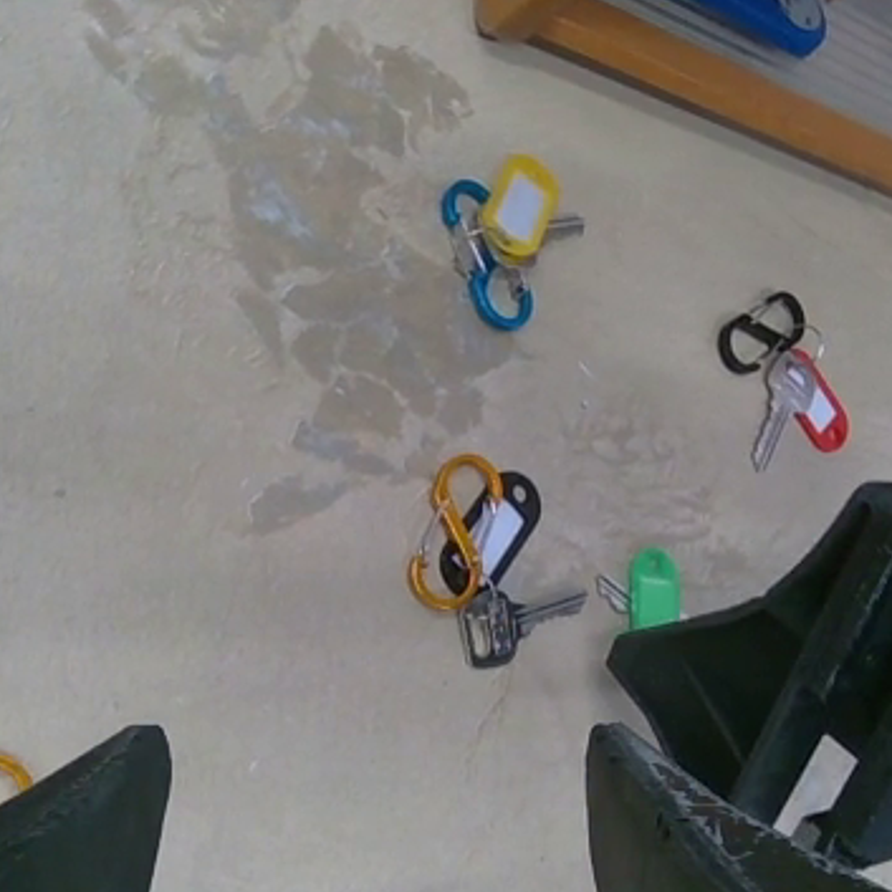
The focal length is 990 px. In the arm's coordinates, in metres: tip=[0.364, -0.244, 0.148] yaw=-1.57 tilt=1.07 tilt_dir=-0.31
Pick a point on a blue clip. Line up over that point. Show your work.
Blue clip: at (486, 269)
Going straight down, the gripper lands at: (146, 743)
Offset right in the picture ≈ 0.101 m
Offset up in the picture ≈ 0.154 m
Picture right, in the arm's axes = (cos(yaw), sin(yaw)) = (cos(-1.57), sin(-1.57)) = (0.001, -1.000)
Picture up, in the arm's axes = (-sin(yaw), cos(yaw)) = (1.000, 0.001)
Move = offset right · picture right + offset up · picture up = 0.101 · (0.001, -1.000) + 0.154 · (1.000, 0.001) = (0.154, -0.101) m
Goal = tip + move = (0.364, -0.244) + (0.154, -0.101) = (0.518, -0.345) m
Length of the move = √(0.154² + (-0.101)²) = 0.184 m
Lined up before moving (within 0.02 m)? 0.184 ≥ 0.02, so no
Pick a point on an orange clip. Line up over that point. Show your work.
Orange clip: at (448, 521)
Going straight down, the gripper lands at: (146, 743)
Offset right in the picture ≈ 0.088 m
Offset up in the picture ≈ 0.068 m
Picture right, in the arm's axes = (cos(yaw), sin(yaw)) = (cos(-1.57), sin(-1.57)) = (0.001, -1.000)
Picture up, in the arm's axes = (-sin(yaw), cos(yaw)) = (1.000, 0.001)
Move = offset right · picture right + offset up · picture up = 0.088 · (0.001, -1.000) + 0.068 · (1.000, 0.001) = (0.068, -0.088) m
Goal = tip + move = (0.364, -0.244) + (0.068, -0.088) = (0.432, -0.332) m
Length of the move = √(0.068² + (-0.088)²) = 0.111 m
Lined up before moving (within 0.02 m)? 0.111 ≥ 0.02, so no
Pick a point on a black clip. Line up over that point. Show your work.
Black clip: at (746, 322)
Going straight down, the gripper lands at: (146, 743)
Offset right in the picture ≈ 0.225 m
Offset up in the picture ≈ 0.164 m
Picture right, in the arm's axes = (cos(yaw), sin(yaw)) = (cos(-1.57), sin(-1.57)) = (0.001, -1.000)
Picture up, in the arm's axes = (-sin(yaw), cos(yaw)) = (1.000, 0.001)
Move = offset right · picture right + offset up · picture up = 0.225 · (0.001, -1.000) + 0.164 · (1.000, 0.001) = (0.164, -0.225) m
Goal = tip + move = (0.364, -0.244) + (0.164, -0.225) = (0.528, -0.469) m
Length of the move = √(0.164² + (-0.225)²) = 0.278 m
Lined up before moving (within 0.02 m)? 0.278 ≥ 0.02, so no
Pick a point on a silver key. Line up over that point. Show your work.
Silver key: at (789, 382)
Going straight down, the gripper lands at: (146, 743)
Offset right in the picture ≈ 0.250 m
Offset up in the picture ≈ 0.145 m
Picture right, in the arm's axes = (cos(yaw), sin(yaw)) = (cos(-1.57), sin(-1.57)) = (0.001, -1.000)
Picture up, in the arm's axes = (-sin(yaw), cos(yaw)) = (1.000, 0.001)
Move = offset right · picture right + offset up · picture up = 0.250 · (0.001, -1.000) + 0.145 · (1.000, 0.001) = (0.145, -0.250) m
Goal = tip + move = (0.364, -0.244) + (0.145, -0.250) = (0.509, -0.494) m
Length of the move = √(0.145² + (-0.250)²) = 0.289 m
Lined up before moving (within 0.02 m)? 0.289 ≥ 0.02, so no
